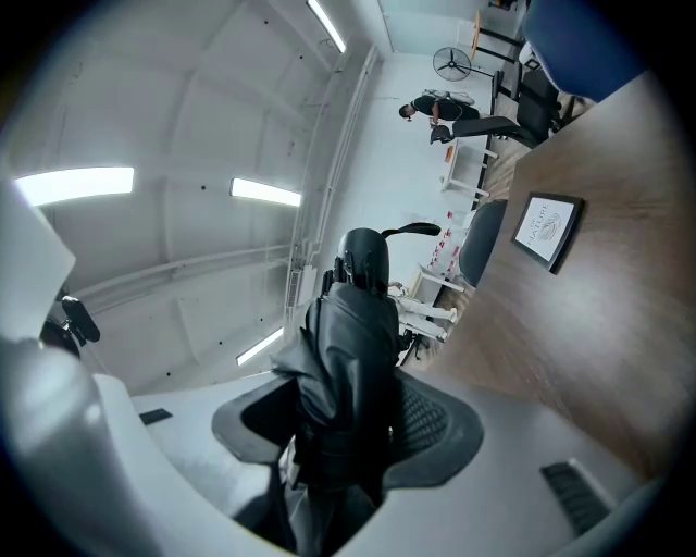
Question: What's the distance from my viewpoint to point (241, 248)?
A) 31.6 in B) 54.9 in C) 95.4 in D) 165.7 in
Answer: C

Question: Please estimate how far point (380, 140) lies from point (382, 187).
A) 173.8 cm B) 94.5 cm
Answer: B

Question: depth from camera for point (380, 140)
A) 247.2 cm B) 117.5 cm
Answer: A

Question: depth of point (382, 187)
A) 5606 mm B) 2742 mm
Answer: B

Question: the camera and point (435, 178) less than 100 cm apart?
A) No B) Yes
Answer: A

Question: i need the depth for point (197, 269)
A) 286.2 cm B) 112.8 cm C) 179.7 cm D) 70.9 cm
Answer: C

